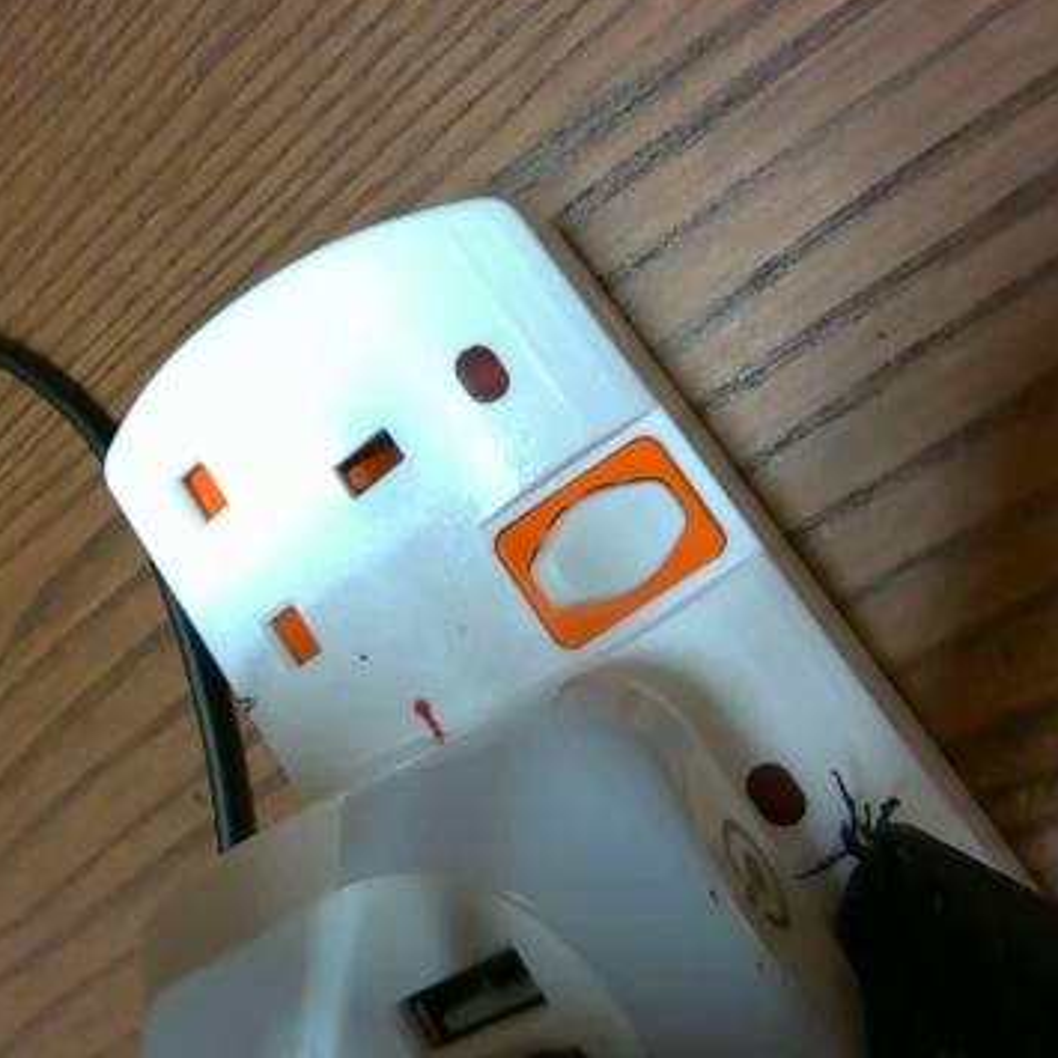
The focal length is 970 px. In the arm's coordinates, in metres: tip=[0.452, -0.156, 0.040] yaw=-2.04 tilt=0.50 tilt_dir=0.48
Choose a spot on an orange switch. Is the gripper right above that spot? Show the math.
Orange switch: pixel (606, 543)
Spot straight below the gripper: (385, 872)
Gap right in the image ≈ 0.015 m
Gap up in the image ≈ 0.030 m
Image right, in the arm's axes = (cos(yaw), sin(yaw)) = (cos(-2.04), sin(-2.04)) = (-0.452, -0.892)
Image up, in the arm's axes = (-sin(yaw), cos(yaw)) = (0.892, -0.452)
Move = gap right * image right + gap up * image up = 0.015 * (-0.452, -0.892) + 0.030 * (0.892, -0.452) = (0.020, -0.027) m
Target = tip + move = (0.452, -0.156) + (0.020, -0.027) = (0.472, -0.183) m
Length of the move = sqrt(0.020^2 + (-0.027)^2) = 0.034 m
Lined up (within 0.02 m)? 0.034 >= 0.02, so no
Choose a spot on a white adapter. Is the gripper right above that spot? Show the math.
White adapter: pixel (457, 940)
Spot straight below the gripper: (385, 872)
Gap right in the image ≈ 0.012 m
Gap up in the image ≈ 0.001 m
Image right, in the arm's axes = (cos(yaw), sin(yaw)) = (cos(-2.04), sin(-2.04)) = (-0.452, -0.892)
Image up, in the arm's axes = (-sin(yaw), cos(yaw)) = (0.892, -0.452)
Move = gap right * image right + gap up * image up = 0.012 * (-0.452, -0.892) + 0.001 * (0.892, -0.452) = (-0.005, -0.011) m
Target = tip + move = (0.452, -0.156) + (-0.005, -0.011) = (0.447, -0.167) m
Length of the move = sqrt((-0.005)^2 + (-0.011)^2) = 0.012 m
Lined up (within 0.02 m)? 0.012 < 0.02, so yes
